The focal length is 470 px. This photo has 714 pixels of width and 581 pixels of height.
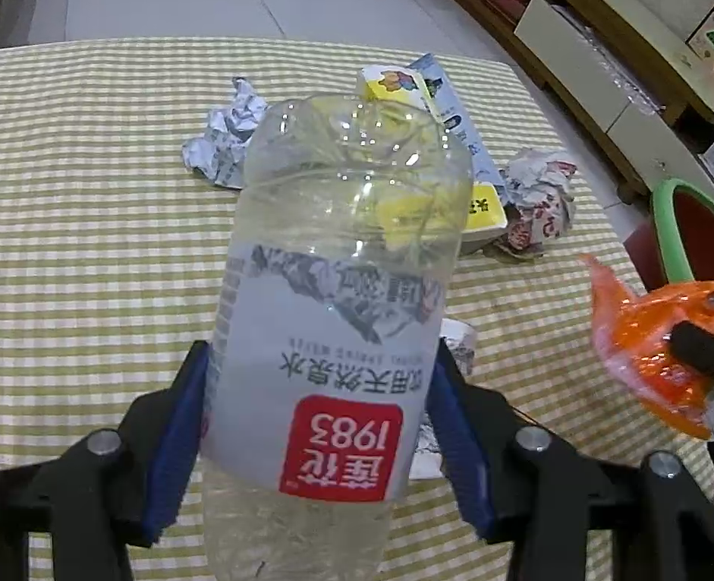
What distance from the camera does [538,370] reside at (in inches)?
11.06

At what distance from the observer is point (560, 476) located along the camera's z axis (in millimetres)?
71

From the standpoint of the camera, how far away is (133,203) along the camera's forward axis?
25.1cm

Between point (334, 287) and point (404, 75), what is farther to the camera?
point (404, 75)

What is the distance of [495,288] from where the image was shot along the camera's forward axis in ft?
0.988

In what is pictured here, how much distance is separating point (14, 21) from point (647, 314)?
147.3 cm

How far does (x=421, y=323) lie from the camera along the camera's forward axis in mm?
97

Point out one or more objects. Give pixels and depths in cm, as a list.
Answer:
- empty plastic bottle (325, 333): 9.0 cm
- desk (59, 227): 22.8 cm

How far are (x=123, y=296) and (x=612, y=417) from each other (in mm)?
316

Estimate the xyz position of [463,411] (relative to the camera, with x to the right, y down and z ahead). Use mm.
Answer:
(22, 25, 91)

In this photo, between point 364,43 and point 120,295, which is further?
point 364,43

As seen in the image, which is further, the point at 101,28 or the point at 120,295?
the point at 101,28

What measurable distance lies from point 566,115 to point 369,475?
150.3 centimetres

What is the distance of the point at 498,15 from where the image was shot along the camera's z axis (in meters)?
1.358

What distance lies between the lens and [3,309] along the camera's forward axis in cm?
19.7

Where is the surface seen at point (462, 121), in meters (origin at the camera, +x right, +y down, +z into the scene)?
(0.070, -0.108, 0.283)

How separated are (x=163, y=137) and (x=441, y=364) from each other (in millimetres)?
258

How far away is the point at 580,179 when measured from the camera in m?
0.392
